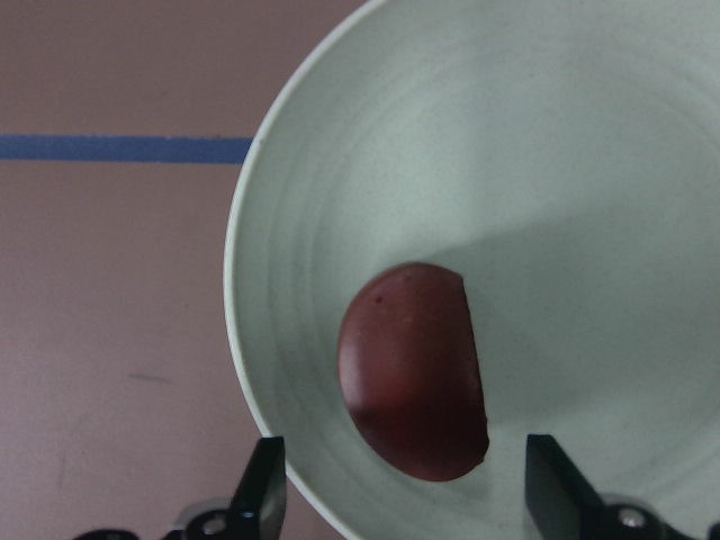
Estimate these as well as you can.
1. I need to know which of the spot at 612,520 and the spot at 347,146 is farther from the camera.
the spot at 347,146
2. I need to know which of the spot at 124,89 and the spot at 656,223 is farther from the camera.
the spot at 124,89
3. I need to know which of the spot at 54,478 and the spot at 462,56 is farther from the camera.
the spot at 54,478
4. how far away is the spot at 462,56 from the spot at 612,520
around 13.8 cm
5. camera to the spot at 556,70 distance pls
around 16.9 cm
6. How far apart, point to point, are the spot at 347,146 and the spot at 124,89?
around 8.9 cm
